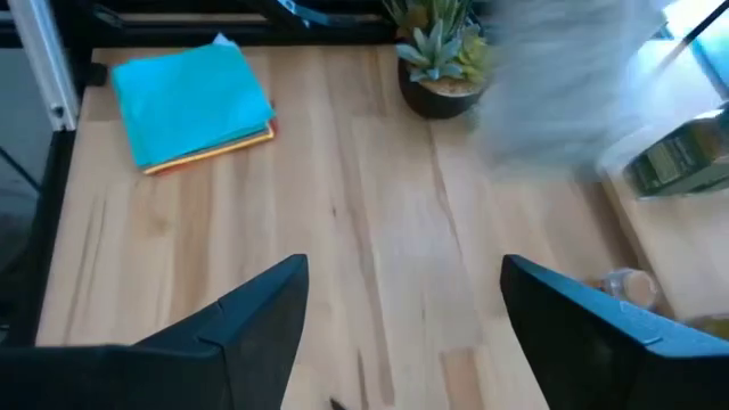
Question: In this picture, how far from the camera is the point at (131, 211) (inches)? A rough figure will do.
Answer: 13 inches.

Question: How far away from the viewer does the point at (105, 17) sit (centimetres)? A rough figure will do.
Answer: 38 centimetres.

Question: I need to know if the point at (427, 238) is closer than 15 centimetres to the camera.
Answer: No.

